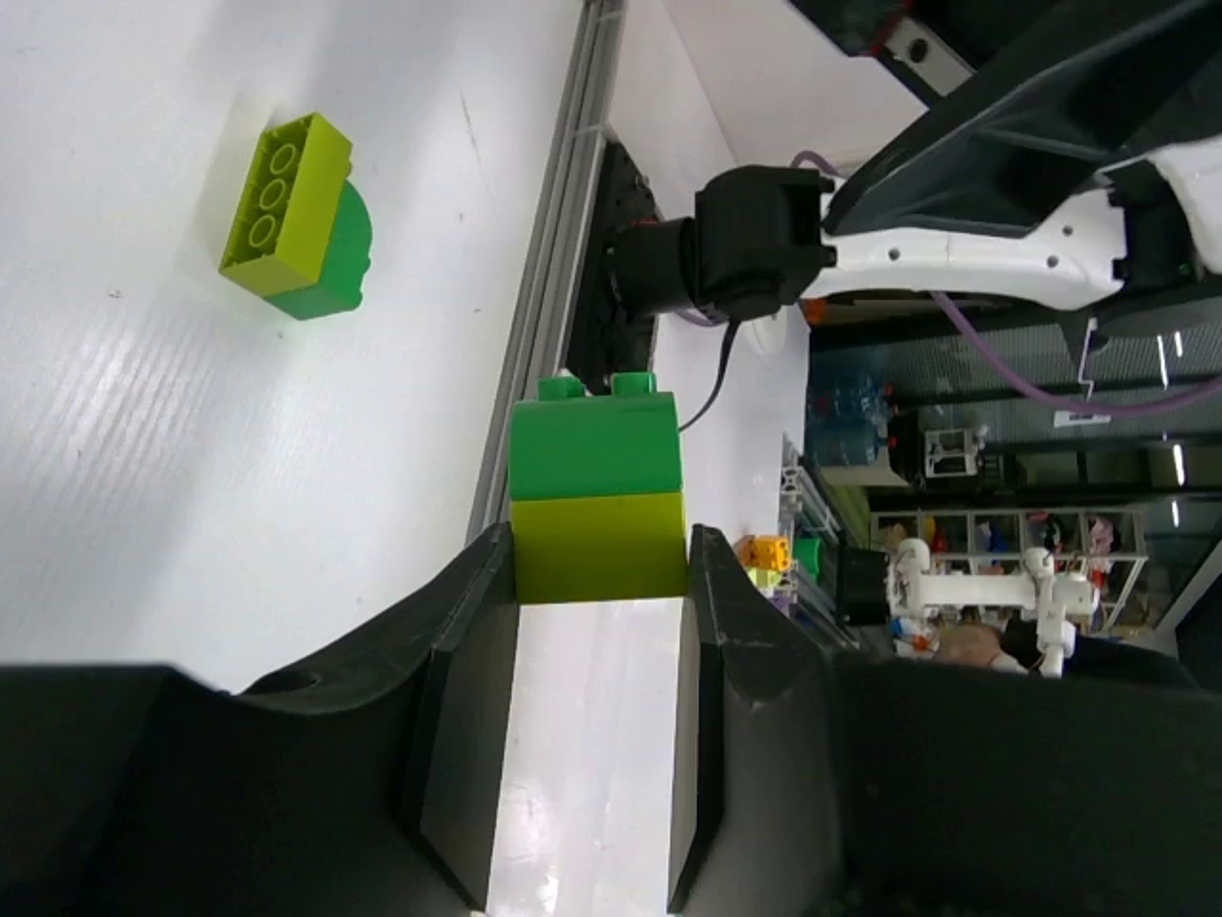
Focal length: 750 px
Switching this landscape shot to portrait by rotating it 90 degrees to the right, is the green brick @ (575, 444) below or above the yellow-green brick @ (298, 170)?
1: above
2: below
2

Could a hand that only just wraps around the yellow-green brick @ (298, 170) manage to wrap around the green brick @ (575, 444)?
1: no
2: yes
2

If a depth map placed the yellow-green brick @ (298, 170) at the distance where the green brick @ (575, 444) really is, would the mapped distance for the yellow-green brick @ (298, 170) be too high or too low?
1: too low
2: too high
1

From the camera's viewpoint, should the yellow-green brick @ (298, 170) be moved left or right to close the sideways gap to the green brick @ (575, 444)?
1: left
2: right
2

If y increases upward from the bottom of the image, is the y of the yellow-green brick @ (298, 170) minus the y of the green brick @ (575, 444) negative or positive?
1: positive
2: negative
1

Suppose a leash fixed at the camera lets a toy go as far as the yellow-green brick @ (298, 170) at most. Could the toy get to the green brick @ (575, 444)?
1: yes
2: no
1

